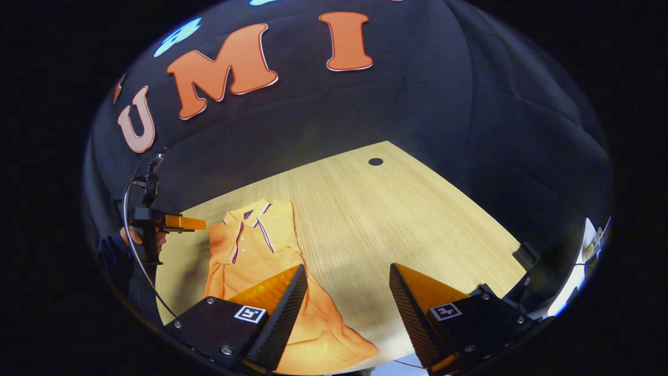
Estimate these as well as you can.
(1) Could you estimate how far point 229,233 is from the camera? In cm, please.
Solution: 45.6 centimeters from the camera.
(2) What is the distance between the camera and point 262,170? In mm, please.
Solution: The depth is 659 millimeters.
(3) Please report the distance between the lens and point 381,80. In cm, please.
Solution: That's 49.8 centimeters.
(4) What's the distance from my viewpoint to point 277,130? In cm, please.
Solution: Approximately 56.1 centimeters.
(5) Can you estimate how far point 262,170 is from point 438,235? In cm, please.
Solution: 63.6 centimeters
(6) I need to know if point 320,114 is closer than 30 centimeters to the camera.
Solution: No
